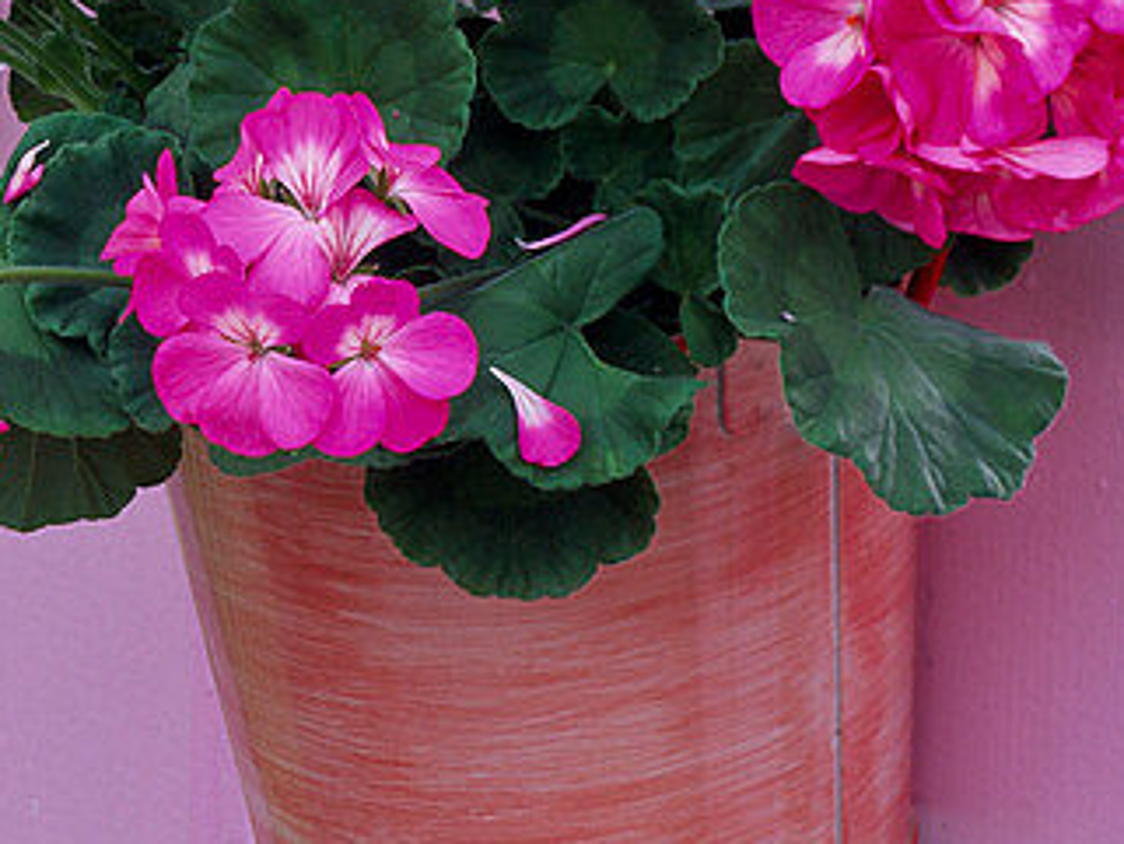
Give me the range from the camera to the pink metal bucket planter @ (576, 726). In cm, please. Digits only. 151.1
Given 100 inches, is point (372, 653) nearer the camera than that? Yep
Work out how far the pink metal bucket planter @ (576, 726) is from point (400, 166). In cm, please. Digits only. 14.8
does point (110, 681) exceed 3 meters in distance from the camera Nope
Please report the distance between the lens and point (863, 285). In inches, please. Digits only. 57.3
